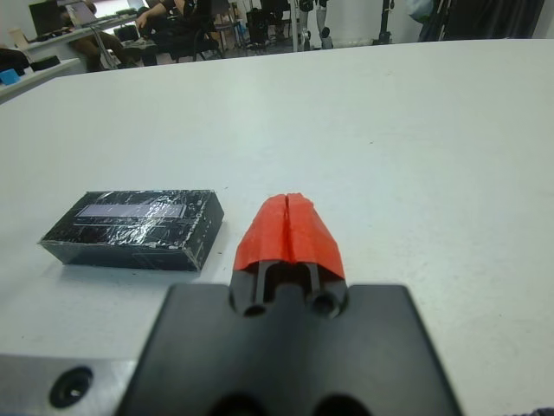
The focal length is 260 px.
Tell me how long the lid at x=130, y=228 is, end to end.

0.117 m end to end.

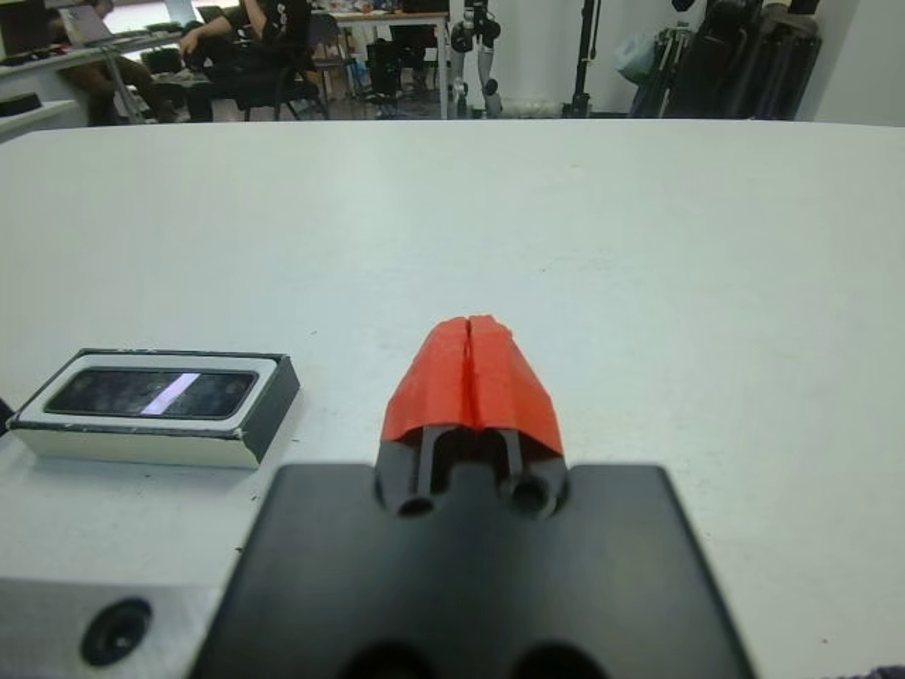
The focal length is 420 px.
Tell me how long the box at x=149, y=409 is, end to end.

0.106 m end to end.

